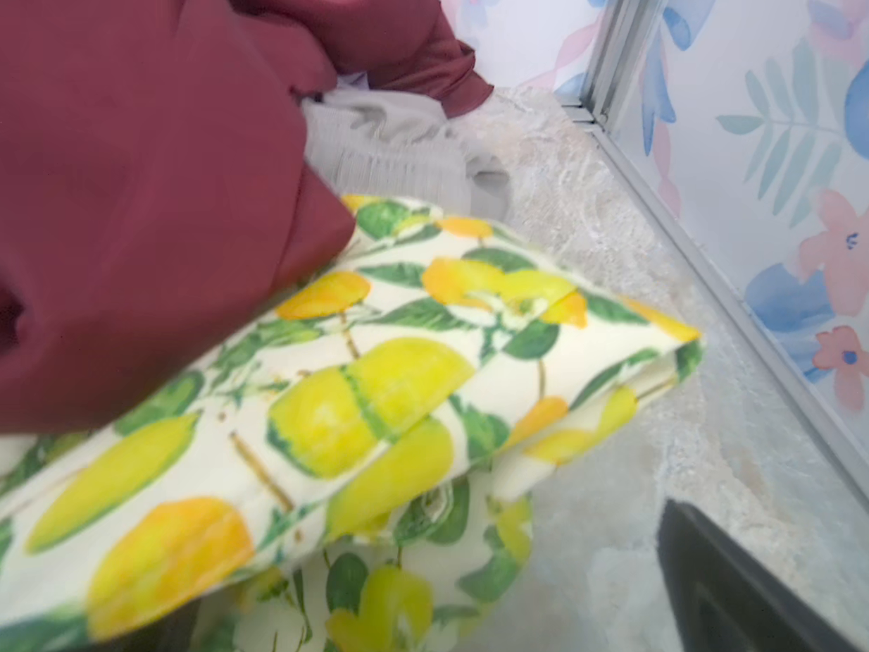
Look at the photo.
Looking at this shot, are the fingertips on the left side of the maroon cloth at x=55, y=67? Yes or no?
No

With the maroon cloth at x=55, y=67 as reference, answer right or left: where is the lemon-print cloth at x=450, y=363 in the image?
right

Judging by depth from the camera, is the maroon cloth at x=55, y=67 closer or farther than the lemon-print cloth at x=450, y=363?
farther

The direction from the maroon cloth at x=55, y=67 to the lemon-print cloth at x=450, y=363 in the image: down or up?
down

